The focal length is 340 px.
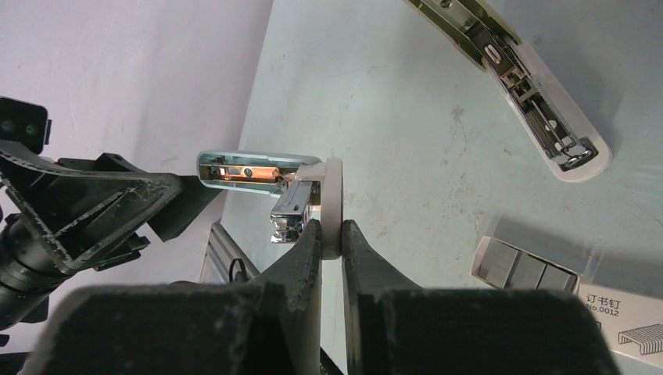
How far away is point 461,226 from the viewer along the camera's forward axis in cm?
25.2

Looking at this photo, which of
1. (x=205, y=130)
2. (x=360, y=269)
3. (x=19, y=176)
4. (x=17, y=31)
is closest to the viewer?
(x=360, y=269)

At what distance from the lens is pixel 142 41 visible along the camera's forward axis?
0.593 m

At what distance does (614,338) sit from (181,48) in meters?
0.713

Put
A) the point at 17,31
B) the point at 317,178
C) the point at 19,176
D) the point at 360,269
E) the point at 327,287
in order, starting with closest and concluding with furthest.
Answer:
the point at 360,269, the point at 317,178, the point at 19,176, the point at 327,287, the point at 17,31

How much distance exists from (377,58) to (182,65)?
1.447 ft

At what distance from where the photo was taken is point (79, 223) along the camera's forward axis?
218 mm

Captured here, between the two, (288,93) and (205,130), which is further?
(205,130)

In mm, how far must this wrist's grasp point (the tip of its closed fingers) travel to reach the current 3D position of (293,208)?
21

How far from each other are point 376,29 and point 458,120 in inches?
6.68

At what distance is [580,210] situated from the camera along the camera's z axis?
19.2cm

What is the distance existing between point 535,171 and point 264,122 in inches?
18.28

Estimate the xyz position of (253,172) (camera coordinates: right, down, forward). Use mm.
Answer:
(-57, -11, 240)

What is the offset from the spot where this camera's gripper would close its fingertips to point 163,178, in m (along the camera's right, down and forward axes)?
(-0.115, -0.024, 0.076)

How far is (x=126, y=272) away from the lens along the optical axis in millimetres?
682

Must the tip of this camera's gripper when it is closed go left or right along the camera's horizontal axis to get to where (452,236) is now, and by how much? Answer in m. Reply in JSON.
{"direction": "right", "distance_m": 0.091}

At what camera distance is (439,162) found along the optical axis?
10.92 inches

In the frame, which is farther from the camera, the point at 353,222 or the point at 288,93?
the point at 288,93

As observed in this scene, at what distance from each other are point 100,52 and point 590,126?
27.10 inches

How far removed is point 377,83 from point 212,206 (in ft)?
1.689

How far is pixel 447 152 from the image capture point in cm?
27.2

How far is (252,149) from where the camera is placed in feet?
2.026

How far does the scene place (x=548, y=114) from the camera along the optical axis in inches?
7.63

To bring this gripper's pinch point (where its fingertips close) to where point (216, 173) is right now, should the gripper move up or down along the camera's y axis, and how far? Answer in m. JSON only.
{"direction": "up", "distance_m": 0.029}

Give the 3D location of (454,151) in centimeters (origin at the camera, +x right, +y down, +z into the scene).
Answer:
(9.6, -2.9, 26.8)

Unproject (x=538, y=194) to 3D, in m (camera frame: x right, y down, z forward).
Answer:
(0.129, 0.004, 0.212)

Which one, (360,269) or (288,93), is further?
(288,93)
